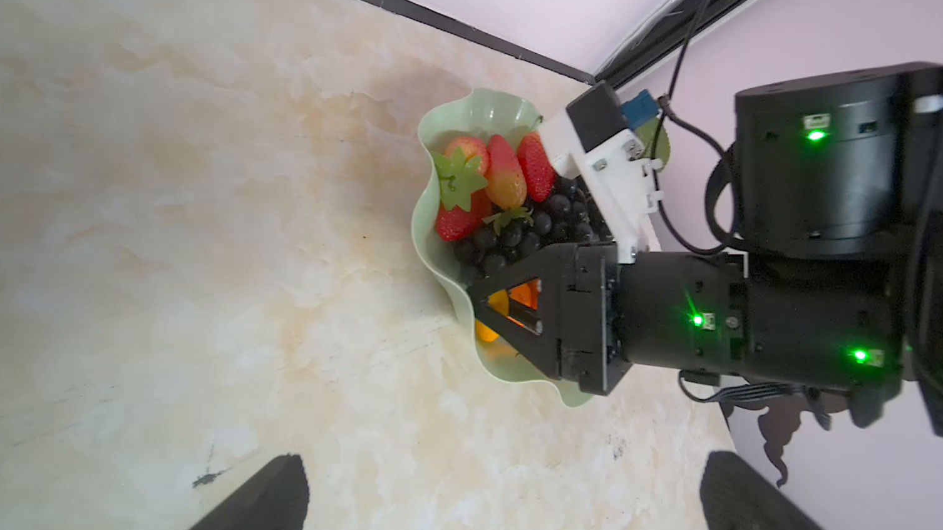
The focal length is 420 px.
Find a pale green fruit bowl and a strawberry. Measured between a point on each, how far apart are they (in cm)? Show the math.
Pale green fruit bowl: at (488, 113), depth: about 33.1 cm
Strawberry: at (504, 176), depth: about 30.2 cm
Difference across the image: about 5.2 cm
Depth difference = 33.1 - 30.2 = 2.9 cm
Straight-line distance = sqrt(difference across the image^2 + depth difference^2) = sqrt(5.2^2 + 2.9^2) = 6.0 cm
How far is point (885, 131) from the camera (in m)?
0.14
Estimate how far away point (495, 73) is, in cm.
45.6
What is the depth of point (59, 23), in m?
0.20
